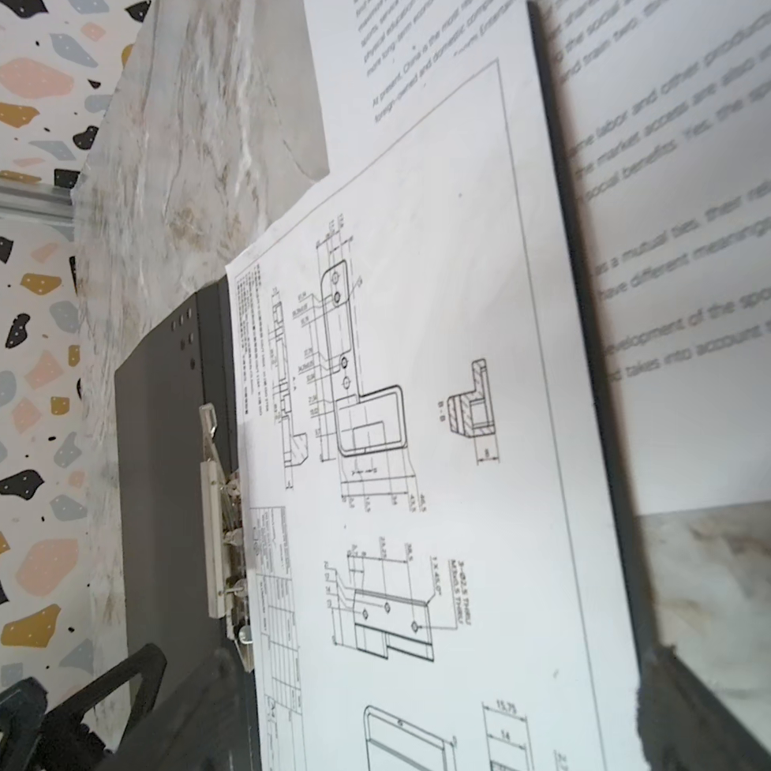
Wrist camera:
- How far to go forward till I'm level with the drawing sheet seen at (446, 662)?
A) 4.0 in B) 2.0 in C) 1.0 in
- B
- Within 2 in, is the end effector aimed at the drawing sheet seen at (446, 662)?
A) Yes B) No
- B
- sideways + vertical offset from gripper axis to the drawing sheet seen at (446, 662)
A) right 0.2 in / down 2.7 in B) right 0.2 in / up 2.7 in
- A
